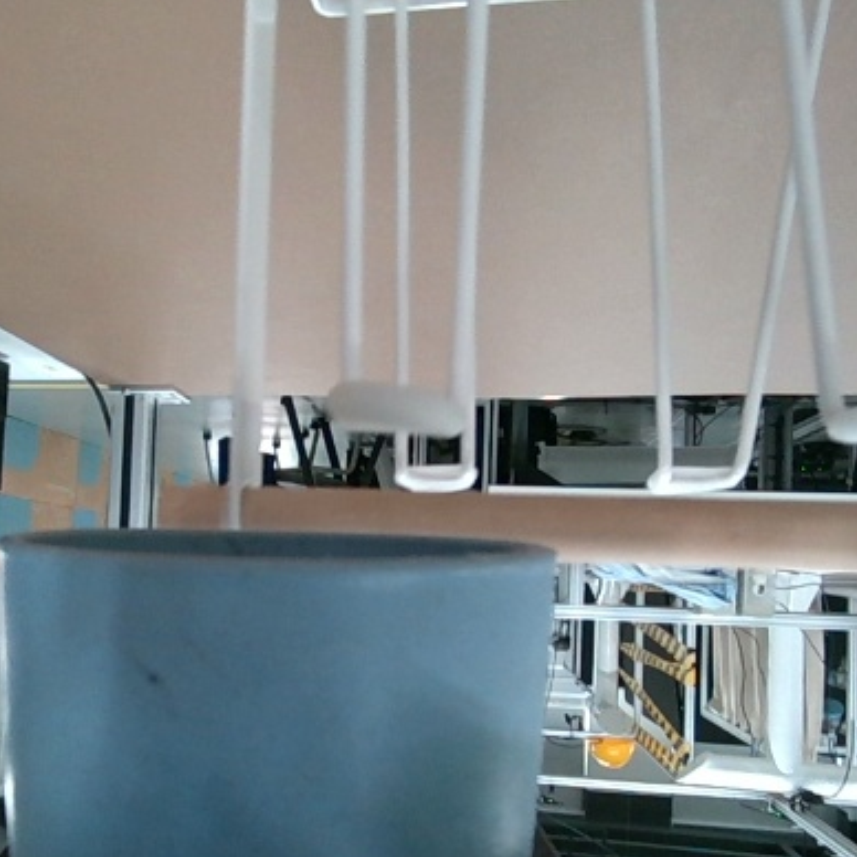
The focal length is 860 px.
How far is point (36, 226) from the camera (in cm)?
45.4
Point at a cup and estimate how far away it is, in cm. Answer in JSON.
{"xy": [281, 783], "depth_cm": 9.2}
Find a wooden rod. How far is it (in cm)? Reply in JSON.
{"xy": [776, 528], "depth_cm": 15.9}
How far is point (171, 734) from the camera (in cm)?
9.2
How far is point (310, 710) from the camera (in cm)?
9.1
